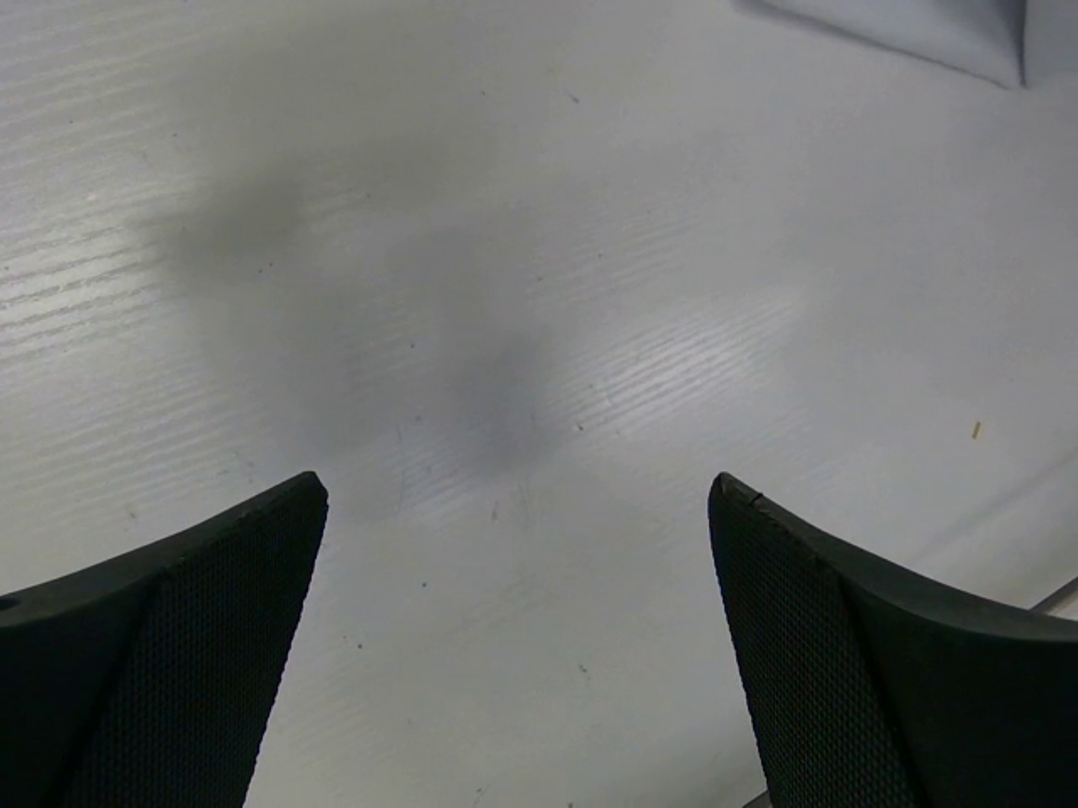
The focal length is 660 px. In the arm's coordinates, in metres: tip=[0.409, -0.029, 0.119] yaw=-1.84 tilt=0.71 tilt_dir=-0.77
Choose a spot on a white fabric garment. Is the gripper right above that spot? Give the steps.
White fabric garment: pixel (967, 34)
Spot straight below the gripper: (416, 382)
Error right in the picture: about 0.253 m
Error up in the picture: about 0.139 m
Picture right, in the arm's axes = (cos(yaw), sin(yaw)) = (cos(-1.84), sin(-1.84)) = (-0.266, -0.964)
Picture up, in the arm's axes = (-sin(yaw), cos(yaw)) = (0.964, -0.266)
Move = error right * picture right + error up * picture up = 0.253 * (-0.266, -0.964) + 0.139 * (0.964, -0.266) = (0.067, -0.281) m
New position = tip + move = (0.409, -0.029) + (0.067, -0.281) = (0.476, -0.310) m
Length of the move = sqrt(0.067^2 + (-0.281)^2) = 0.289 m
Lined up (within 0.02 m)? 0.289 >= 0.02, so no
